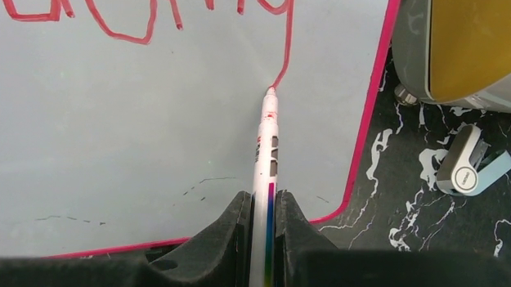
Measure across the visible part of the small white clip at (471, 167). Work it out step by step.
True size ≈ 4.6 cm
Edge pixels: (449, 149), (490, 184)
Size in pixels = √((490 − 449)² + (184 − 149)²) = 54 px
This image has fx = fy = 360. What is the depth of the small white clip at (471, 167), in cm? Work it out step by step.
Distance = focal length × true size ÷ size in pixels = 360 × 4.6 ÷ 54 = 30.7 cm
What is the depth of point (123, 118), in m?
0.192
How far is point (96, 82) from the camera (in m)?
0.174
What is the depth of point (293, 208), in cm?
12.4
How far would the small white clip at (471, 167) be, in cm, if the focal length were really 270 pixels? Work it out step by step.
Distance = focal length × true size ÷ size in pixels = 270 × 4.6 ÷ 54 = 23.0 cm
